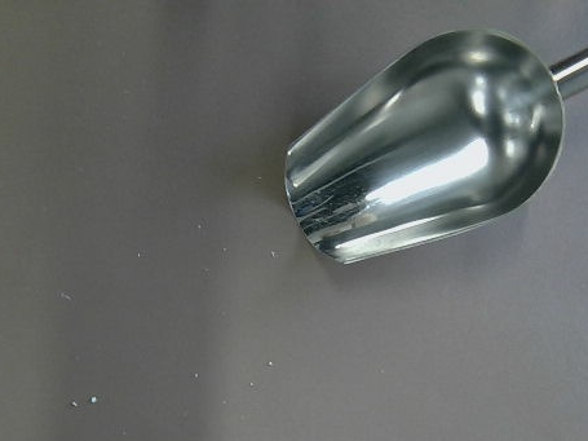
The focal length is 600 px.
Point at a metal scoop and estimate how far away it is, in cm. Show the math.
Position in the image: (429, 142)
Endpoints: (457, 31), (555, 164)
Size in pixels = √((555 - 457)² + (164 - 31)²) = 165 px
Real size ≈ 8.4 cm
Depth = focal length × real size / size in pixels = 600 × 8.4 / 165 = 30.5 cm
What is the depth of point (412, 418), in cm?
35.3
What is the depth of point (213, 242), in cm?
34.0
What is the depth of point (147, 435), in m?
0.346
